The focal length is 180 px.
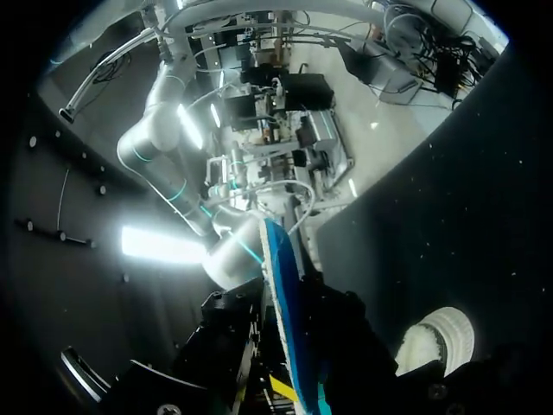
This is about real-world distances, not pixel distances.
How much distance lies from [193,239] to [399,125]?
464.5 centimetres

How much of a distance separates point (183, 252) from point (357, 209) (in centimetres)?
313.2

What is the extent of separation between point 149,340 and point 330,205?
3.23 m

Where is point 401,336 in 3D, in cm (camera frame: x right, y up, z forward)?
(18.0, -18.6, 18.3)

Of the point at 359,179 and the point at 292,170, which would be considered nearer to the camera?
the point at 359,179

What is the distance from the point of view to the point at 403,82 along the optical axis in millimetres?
521

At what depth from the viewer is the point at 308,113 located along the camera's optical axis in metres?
1.78

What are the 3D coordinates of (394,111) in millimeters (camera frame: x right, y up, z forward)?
(728, 657, 885)

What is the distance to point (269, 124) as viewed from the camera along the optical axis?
2073 millimetres

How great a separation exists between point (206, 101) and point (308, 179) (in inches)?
198.66

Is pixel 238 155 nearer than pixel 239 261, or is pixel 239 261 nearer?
pixel 239 261

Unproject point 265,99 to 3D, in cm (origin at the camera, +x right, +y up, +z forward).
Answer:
(-19.7, 136.7, 189.5)

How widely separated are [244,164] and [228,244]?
1.65 metres

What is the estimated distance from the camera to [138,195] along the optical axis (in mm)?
2408

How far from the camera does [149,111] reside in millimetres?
325

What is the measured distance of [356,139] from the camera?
1485 millimetres

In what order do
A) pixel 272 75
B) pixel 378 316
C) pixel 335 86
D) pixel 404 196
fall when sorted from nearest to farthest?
1. pixel 404 196
2. pixel 378 316
3. pixel 335 86
4. pixel 272 75

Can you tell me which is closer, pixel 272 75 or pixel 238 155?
pixel 238 155

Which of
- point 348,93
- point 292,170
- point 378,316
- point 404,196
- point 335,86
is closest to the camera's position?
point 404,196

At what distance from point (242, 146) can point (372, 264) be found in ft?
6.19

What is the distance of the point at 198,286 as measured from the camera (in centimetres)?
417.2

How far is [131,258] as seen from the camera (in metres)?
2.05

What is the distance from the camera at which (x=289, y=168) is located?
3.83 meters
